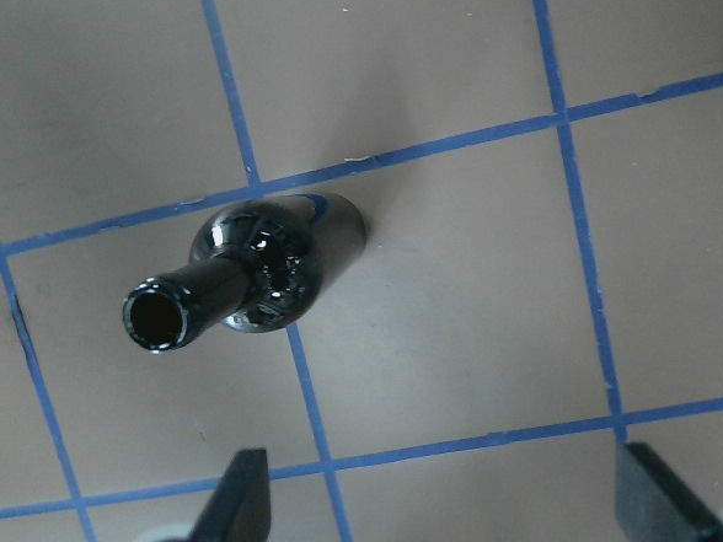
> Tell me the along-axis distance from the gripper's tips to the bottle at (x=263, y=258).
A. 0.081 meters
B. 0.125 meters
B.
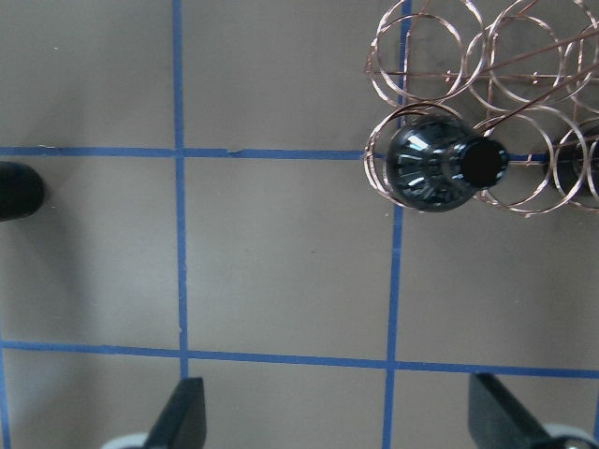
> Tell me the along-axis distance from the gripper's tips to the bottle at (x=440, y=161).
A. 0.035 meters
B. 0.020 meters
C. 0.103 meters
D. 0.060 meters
C.
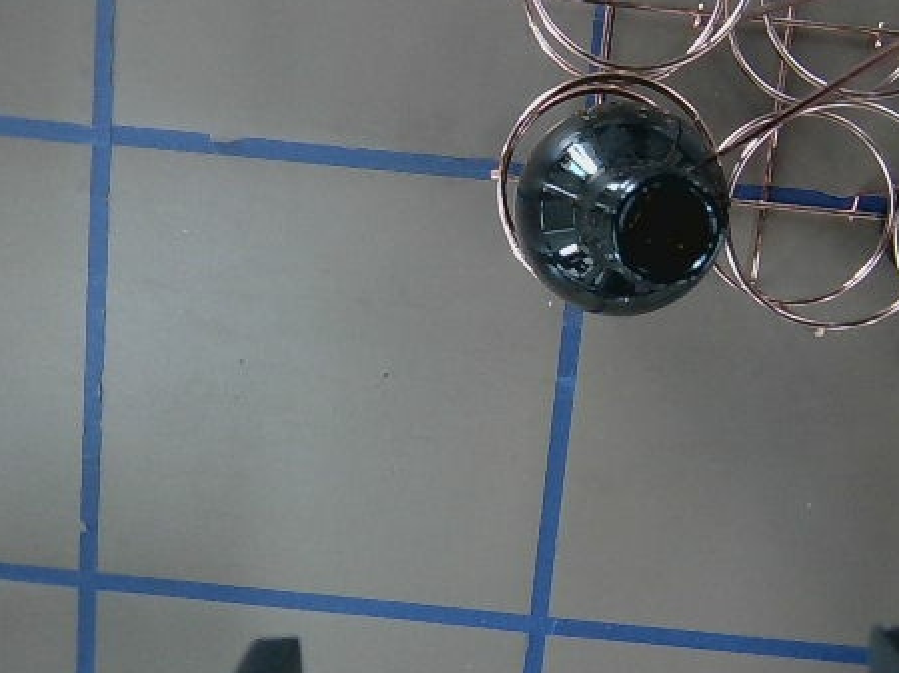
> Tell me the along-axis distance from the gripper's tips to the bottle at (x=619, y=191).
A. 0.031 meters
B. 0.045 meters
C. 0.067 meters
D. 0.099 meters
C.
